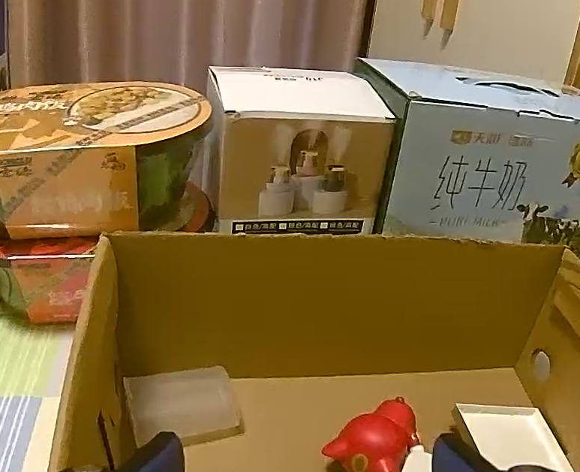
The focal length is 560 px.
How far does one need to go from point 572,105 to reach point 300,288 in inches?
12.83

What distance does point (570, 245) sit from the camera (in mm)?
526

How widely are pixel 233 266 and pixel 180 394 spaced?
93 mm

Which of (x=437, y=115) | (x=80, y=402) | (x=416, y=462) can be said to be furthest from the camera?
(x=437, y=115)

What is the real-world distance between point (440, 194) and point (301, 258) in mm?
160

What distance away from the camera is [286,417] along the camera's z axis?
381 millimetres

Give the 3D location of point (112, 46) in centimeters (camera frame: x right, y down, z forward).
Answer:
(-43.5, -47.6, 128.4)

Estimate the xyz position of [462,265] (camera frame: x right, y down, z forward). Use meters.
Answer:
(0.119, 0.019, 0.375)

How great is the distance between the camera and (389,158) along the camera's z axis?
0.43 metres

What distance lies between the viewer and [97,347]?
0.905ft

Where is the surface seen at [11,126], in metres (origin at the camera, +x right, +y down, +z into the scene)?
(-0.193, -0.081, 0.352)

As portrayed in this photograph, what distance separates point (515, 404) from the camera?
1.354 feet

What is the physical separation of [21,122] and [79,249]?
10.2cm

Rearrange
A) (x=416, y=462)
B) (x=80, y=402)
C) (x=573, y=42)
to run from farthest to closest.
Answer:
(x=573, y=42)
(x=416, y=462)
(x=80, y=402)

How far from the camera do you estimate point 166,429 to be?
0.34 meters

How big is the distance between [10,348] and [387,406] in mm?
300

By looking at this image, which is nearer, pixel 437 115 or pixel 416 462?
pixel 416 462

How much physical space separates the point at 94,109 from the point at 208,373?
0.679 feet

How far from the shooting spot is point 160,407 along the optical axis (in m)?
0.34

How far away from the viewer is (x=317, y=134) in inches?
16.08

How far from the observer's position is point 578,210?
1.648 feet

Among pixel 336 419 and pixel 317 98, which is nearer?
pixel 336 419

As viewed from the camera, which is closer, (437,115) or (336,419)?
(336,419)
